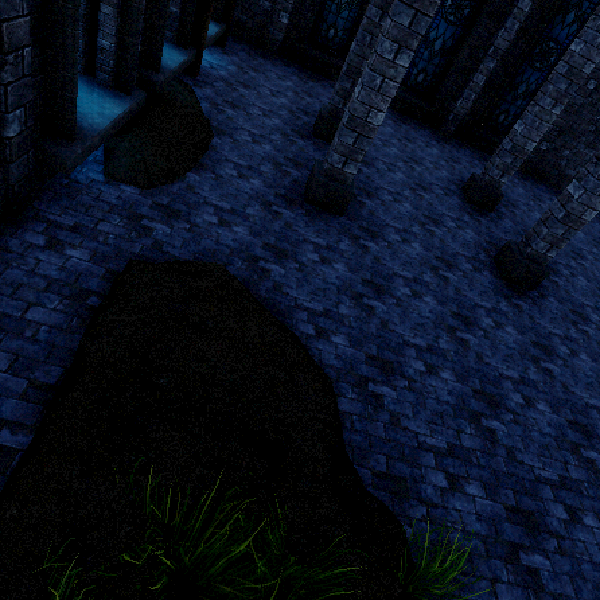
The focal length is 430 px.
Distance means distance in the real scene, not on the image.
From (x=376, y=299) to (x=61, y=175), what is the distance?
14.1 ft

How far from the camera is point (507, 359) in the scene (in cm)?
615

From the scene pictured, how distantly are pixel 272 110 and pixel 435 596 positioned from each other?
9.33 metres

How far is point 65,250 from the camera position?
454 cm

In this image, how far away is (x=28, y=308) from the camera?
3.89 metres

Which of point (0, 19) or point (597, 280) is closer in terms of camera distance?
point (0, 19)

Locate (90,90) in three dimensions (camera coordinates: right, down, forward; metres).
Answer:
(-2.71, -2.71, 5.79)

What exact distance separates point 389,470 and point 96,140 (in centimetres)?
492

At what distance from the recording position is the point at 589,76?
12.7 m

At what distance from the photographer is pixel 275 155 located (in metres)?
8.14

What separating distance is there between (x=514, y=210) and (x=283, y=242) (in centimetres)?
800

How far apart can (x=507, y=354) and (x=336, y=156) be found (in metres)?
3.96

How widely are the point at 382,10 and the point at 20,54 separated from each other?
6.64 metres

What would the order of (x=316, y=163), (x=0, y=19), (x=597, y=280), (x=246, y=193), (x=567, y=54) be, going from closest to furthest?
(x=0, y=19) < (x=246, y=193) < (x=316, y=163) < (x=567, y=54) < (x=597, y=280)

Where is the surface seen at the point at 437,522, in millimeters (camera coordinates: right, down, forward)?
(1262, 2036, 3813)

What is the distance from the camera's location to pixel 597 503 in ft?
15.5

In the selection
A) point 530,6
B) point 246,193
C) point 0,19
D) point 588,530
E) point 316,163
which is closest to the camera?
point 0,19

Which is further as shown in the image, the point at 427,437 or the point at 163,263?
the point at 163,263

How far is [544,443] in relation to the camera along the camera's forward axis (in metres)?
5.13

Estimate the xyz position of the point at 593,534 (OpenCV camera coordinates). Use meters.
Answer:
(3.12, 2.49, 4.38)

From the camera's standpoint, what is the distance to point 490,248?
29.1ft

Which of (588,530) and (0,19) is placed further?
(588,530)

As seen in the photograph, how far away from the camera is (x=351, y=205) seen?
7866 mm
